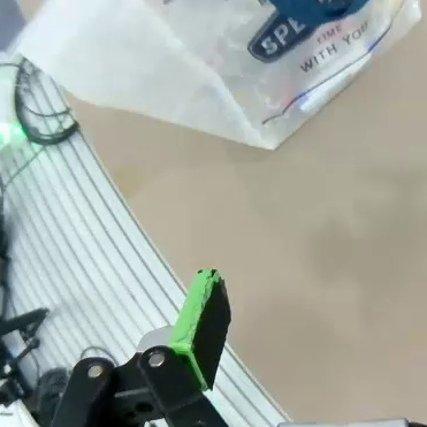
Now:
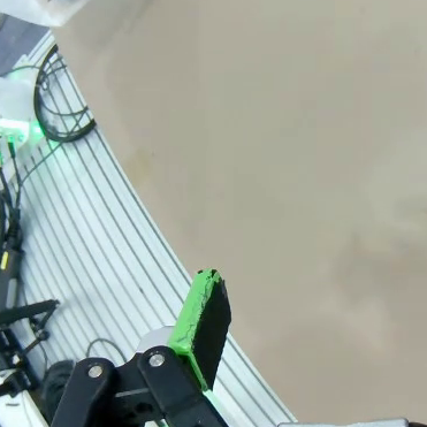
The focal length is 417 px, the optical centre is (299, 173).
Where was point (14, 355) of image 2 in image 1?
[5, 364]
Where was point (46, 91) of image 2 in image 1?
[27, 91]
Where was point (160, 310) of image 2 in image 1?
[151, 315]
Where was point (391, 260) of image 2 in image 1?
[395, 273]
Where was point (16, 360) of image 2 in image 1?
[8, 370]
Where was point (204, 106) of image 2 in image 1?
hidden
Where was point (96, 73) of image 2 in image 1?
hidden
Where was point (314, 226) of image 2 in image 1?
[316, 239]
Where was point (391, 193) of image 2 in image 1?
[395, 205]
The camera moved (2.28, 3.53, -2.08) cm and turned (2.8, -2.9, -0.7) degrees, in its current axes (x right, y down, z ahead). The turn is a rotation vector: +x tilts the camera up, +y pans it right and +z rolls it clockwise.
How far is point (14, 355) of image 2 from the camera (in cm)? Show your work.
In image 1: (5, 364)
Lens distortion: too large to triangulate
Depth by eye ≈ 69.0 cm
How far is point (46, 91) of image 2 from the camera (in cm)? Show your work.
In image 1: (27, 91)
Lens distortion: too large to triangulate
Depth by eye ≈ 77.1 cm
